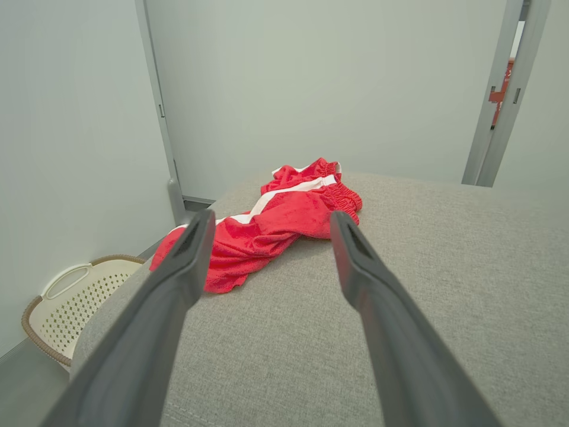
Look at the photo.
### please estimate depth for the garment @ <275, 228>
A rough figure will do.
327 mm

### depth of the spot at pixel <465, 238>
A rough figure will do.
366 mm

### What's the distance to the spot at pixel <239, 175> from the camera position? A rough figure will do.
1044 mm

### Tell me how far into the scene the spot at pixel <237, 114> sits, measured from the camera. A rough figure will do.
933 mm

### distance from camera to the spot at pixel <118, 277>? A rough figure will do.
732 mm

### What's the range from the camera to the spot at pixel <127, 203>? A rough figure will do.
755 mm

